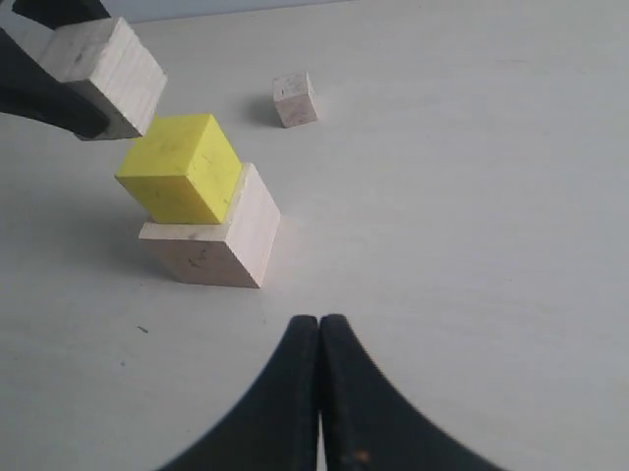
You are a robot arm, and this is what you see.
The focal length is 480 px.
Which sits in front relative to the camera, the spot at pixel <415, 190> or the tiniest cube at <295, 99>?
The spot at pixel <415, 190>
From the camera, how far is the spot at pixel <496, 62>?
51.3 centimeters
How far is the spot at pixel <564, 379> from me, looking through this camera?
32.5 centimeters
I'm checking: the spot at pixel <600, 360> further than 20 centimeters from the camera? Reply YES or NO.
YES
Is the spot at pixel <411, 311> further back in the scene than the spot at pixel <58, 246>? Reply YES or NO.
NO
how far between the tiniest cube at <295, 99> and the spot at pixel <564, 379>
35.5 centimeters
